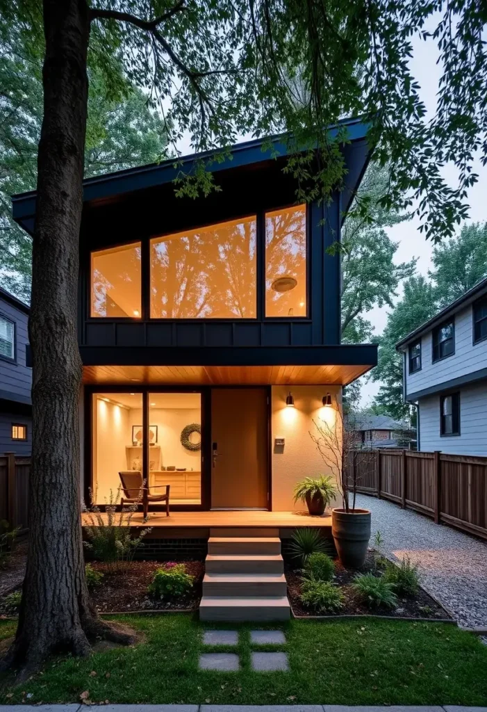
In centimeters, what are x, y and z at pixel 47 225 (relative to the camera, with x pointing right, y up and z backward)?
(-175, 116, -361)

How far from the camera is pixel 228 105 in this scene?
5.85m

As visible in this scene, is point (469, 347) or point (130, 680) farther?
point (469, 347)

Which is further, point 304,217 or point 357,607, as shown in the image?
point 304,217

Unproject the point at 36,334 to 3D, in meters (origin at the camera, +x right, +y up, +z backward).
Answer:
(-1.80, 0.18, -3.51)

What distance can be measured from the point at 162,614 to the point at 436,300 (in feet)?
73.4

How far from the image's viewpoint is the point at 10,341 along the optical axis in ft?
31.3

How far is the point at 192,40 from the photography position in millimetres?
5703

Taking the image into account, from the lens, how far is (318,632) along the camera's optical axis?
375 cm

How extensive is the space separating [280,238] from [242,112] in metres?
1.87

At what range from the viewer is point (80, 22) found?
3.92 m

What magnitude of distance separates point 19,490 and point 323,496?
16.9 feet

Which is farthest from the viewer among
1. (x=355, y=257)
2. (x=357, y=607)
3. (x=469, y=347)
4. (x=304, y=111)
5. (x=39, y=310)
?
(x=355, y=257)

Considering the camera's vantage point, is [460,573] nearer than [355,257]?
Yes

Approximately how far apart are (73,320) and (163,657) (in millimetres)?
2935

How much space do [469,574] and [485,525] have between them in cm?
182

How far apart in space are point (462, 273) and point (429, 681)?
74.8ft

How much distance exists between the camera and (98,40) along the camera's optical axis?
600 centimetres

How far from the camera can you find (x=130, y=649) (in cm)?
338

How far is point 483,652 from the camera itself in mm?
3416

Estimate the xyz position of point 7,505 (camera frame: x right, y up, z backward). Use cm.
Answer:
(-379, -239, -648)

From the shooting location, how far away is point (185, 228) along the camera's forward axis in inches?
261

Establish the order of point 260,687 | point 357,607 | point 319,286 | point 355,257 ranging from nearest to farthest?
1. point 260,687
2. point 357,607
3. point 319,286
4. point 355,257
